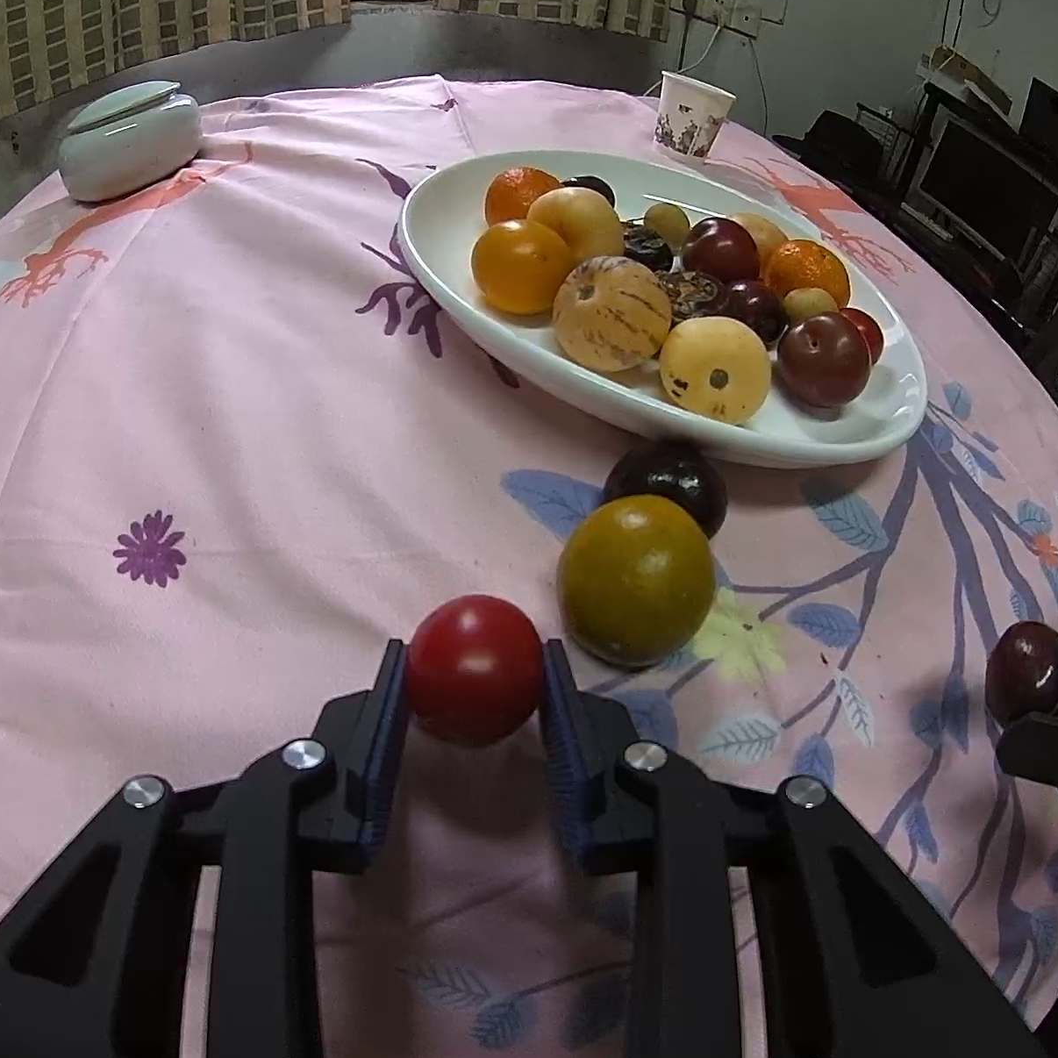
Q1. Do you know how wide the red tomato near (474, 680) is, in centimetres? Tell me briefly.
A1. Edge to edge, the red tomato near (474, 680) spans 2.8 centimetres.

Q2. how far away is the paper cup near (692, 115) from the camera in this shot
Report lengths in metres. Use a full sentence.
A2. Looking through the camera, the paper cup near (692, 115) is about 0.351 metres away.

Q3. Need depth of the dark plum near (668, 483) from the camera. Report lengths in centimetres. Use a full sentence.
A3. From where the picture was taken, the dark plum near (668, 483) is about 13.9 centimetres away.

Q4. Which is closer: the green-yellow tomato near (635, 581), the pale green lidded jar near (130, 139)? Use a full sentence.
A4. Measured from the camera, the closer of the green-yellow tomato near (635, 581) and the pale green lidded jar near (130, 139) is the green-yellow tomato.

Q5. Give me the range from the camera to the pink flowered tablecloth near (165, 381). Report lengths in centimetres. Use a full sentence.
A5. In camera coordinates, the pink flowered tablecloth near (165, 381) has a depth of 18.3 centimetres.

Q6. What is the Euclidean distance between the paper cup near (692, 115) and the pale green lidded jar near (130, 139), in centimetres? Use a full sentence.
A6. The segment joining the paper cup near (692, 115) and the pale green lidded jar near (130, 139) has a length of 47.8 centimetres.

